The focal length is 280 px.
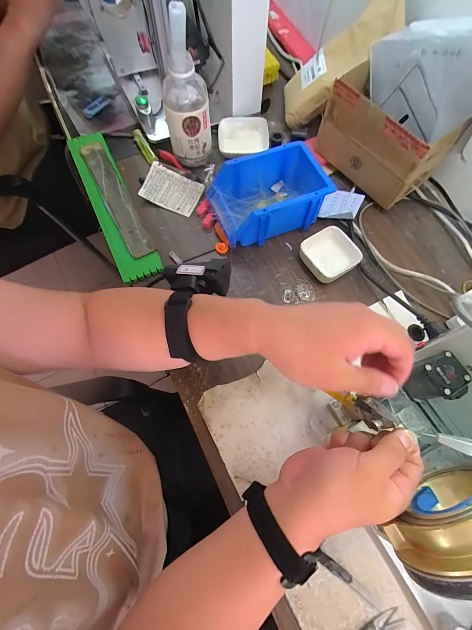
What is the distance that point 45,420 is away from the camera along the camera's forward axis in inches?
10.10

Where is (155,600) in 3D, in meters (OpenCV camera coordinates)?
(-0.072, 0.258, 0.229)

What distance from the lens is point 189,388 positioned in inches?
15.82

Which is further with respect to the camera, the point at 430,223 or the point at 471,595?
the point at 430,223

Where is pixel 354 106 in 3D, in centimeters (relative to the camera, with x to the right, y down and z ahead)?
(19.0, -32.8, 47.8)

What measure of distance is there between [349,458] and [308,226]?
402mm

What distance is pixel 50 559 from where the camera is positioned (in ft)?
0.750

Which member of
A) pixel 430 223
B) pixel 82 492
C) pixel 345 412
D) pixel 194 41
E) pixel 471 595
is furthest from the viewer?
pixel 194 41

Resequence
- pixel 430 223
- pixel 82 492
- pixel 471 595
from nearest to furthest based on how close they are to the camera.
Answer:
pixel 471 595 → pixel 82 492 → pixel 430 223

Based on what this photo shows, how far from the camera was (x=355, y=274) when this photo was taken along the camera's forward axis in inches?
19.11

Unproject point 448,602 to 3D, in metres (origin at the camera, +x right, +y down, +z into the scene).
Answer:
(0.246, 0.334, 0.290)

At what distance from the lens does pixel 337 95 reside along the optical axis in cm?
49.3

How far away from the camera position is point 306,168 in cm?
53.2

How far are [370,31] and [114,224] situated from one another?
1.796 feet

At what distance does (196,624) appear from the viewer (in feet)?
0.676

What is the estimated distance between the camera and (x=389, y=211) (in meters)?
0.549

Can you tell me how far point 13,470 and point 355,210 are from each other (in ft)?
1.983

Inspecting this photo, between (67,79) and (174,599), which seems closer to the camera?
(174,599)

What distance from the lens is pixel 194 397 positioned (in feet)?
1.301

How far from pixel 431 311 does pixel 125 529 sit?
1.805 feet

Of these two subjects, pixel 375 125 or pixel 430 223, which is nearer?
pixel 375 125

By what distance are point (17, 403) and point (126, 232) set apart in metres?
0.340

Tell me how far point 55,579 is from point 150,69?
88.2cm
